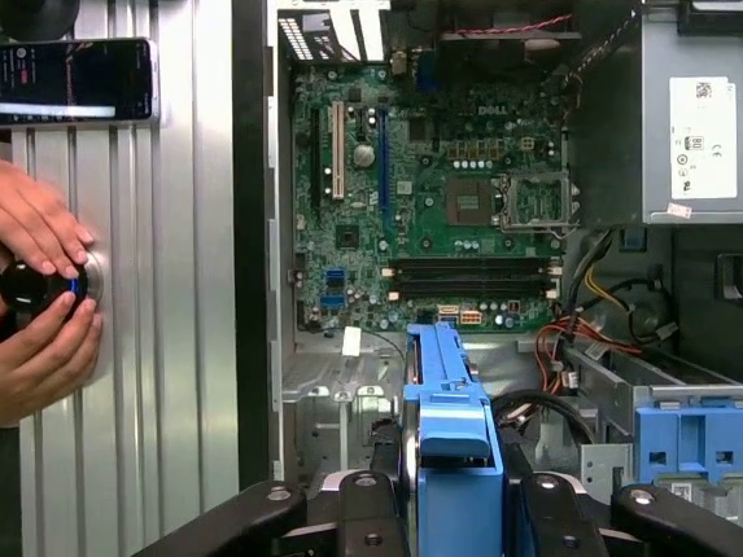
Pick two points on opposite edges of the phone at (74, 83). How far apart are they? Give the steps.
True span ~ 7.4 cm
Edges: (72, 41), (76, 121)
Span in pixels = sqrt((76 - 72)**2 + (121 - 41)**2) = 80 px
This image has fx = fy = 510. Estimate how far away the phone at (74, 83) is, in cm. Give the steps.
Depth = focal length * true span / span in pixels = 510 * 7.4 / 80 = 47.2 cm
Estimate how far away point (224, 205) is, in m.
0.48
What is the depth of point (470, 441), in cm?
12.6
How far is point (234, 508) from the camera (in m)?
0.10
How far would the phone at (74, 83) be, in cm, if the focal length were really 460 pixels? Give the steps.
Depth = focal length * true span / span in pixels = 460 * 7.4 / 80 = 42.5 cm
